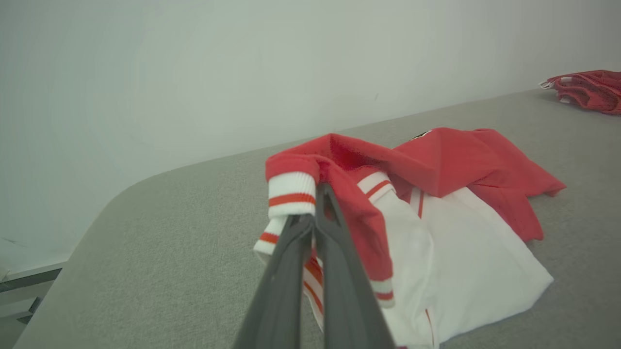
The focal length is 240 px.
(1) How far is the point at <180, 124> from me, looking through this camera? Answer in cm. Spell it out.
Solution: fifty-two centimetres
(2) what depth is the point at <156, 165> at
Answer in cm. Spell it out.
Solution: fifty-six centimetres
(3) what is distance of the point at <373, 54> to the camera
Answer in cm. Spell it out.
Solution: fifty-four centimetres
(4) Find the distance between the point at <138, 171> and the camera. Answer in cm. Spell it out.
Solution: fifty-five centimetres
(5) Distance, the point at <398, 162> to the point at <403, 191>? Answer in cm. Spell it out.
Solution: five centimetres
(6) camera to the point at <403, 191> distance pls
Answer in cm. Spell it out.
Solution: twenty-four centimetres
